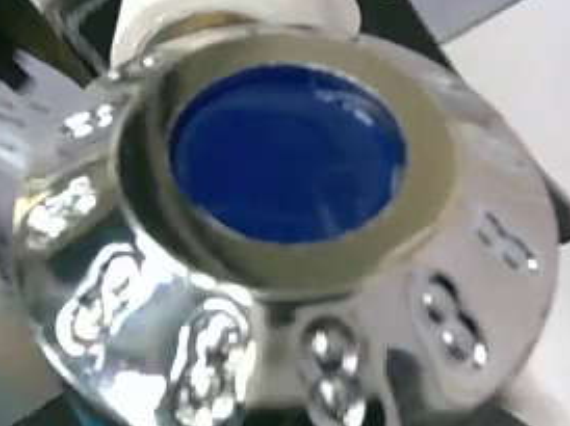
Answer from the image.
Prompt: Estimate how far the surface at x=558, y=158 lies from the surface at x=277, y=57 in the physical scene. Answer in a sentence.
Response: My estimate is 60.3 centimetres.

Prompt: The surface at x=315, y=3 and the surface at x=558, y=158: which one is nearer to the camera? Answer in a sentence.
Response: The nearer one is the surface at x=315, y=3.

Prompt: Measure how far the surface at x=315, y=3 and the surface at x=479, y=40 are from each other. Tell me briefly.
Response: Somewhere around 64.4 centimetres.

